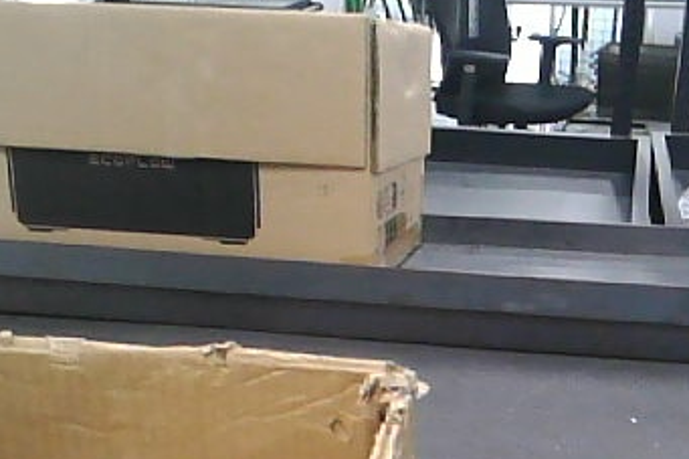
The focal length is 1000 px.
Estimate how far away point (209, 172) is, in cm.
92.8
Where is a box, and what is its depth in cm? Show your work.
Location: (178, 128)
Opposite edges: (144, 247), (159, 7)
Size in pixels = sqrt((159 - 144)^2 + (247 - 7)^2) = 240 px
Real size ≈ 22.7 cm
Depth = focal length * real size / size in pixels = 1000 * 22.7 / 240 = 94.6 cm
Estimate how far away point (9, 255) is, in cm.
96.7
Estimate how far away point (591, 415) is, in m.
0.83
